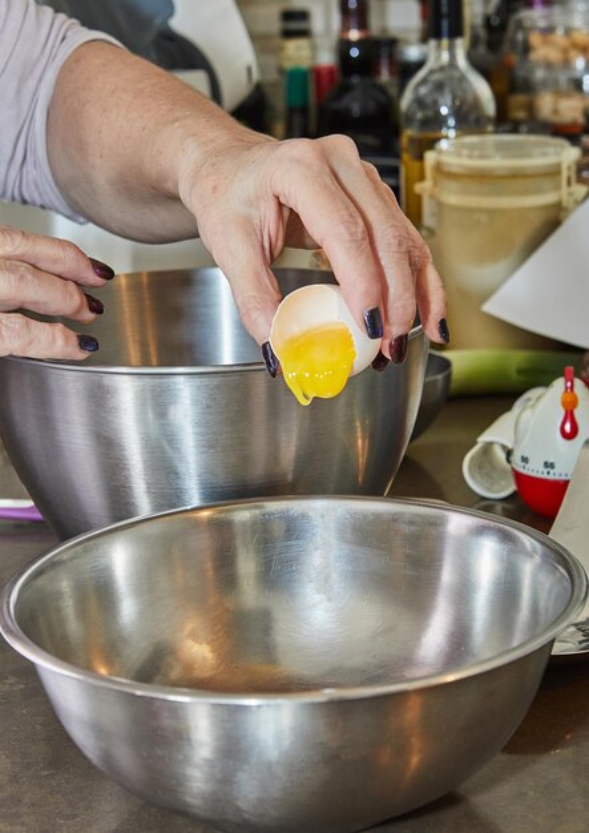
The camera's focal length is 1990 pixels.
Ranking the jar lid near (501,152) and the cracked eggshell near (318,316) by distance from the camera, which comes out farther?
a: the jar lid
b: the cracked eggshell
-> a: the jar lid
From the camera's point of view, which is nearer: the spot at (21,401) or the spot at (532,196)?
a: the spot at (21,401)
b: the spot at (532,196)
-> a: the spot at (21,401)
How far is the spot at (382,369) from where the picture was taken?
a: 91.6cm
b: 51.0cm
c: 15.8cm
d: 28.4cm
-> a: 91.6cm
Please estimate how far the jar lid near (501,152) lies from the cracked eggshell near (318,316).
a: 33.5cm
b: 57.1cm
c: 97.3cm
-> b: 57.1cm
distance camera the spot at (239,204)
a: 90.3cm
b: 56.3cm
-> a: 90.3cm
